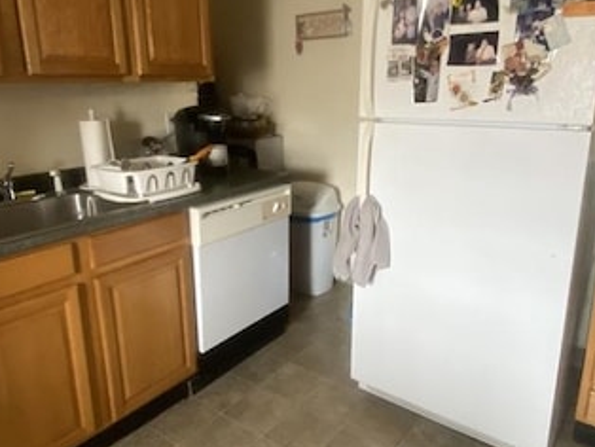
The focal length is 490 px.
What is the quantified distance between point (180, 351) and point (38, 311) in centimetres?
66

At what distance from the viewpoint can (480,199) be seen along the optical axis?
1.63 metres

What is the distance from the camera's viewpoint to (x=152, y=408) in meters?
2.05

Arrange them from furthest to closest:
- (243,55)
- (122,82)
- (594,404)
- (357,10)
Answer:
(243,55) → (357,10) → (122,82) → (594,404)

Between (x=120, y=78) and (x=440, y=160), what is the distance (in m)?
1.34

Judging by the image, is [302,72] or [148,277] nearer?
[148,277]

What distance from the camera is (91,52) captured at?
6.29 feet

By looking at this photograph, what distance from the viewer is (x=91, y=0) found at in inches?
74.0

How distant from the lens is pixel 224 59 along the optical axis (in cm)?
361

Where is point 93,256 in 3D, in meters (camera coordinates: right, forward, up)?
(-0.70, 1.70, -0.11)

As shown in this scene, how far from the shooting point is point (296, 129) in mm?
3341

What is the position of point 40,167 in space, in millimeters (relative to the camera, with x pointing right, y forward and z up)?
(-1115, 2142, 247)

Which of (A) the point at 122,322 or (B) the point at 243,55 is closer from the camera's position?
(A) the point at 122,322

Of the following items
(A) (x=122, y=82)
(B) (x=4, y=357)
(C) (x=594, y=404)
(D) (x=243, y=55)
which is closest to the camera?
(B) (x=4, y=357)

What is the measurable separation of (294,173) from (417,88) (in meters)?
1.82

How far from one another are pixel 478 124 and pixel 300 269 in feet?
5.81

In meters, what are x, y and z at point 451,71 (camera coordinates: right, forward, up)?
(0.50, 1.58, 0.50)

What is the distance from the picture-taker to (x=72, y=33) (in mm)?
1846

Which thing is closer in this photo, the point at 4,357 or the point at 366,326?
the point at 4,357

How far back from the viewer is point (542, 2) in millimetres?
1380

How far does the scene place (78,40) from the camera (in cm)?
187

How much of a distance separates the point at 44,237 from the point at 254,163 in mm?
1859

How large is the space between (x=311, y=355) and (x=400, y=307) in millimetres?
743
